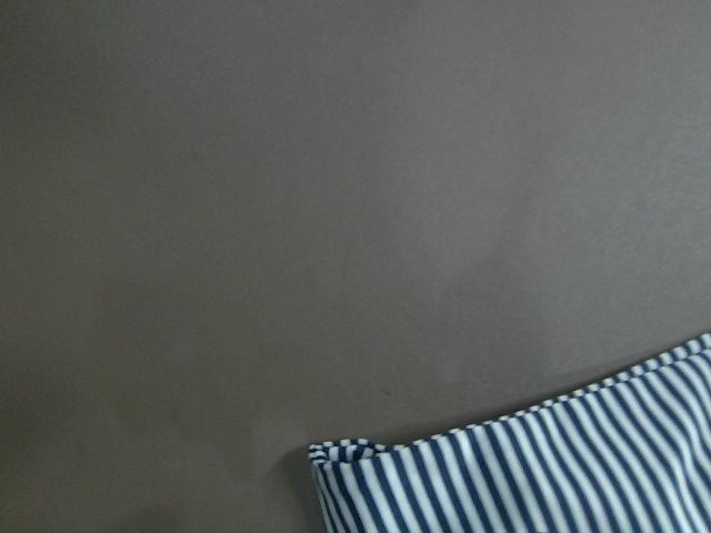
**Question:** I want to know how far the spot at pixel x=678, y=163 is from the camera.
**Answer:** 0.198 metres

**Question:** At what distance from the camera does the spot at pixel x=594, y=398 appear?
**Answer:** 0.187 metres

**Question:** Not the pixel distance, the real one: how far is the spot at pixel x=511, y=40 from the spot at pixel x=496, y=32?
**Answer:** 0.007 metres

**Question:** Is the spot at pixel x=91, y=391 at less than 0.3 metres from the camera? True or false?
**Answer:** True

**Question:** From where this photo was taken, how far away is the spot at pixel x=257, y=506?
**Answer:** 0.182 metres

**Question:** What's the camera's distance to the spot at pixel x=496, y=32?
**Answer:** 0.199 metres

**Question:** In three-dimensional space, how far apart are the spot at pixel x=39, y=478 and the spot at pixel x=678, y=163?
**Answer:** 0.262 metres

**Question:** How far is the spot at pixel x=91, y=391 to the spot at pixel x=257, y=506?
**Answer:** 0.072 metres

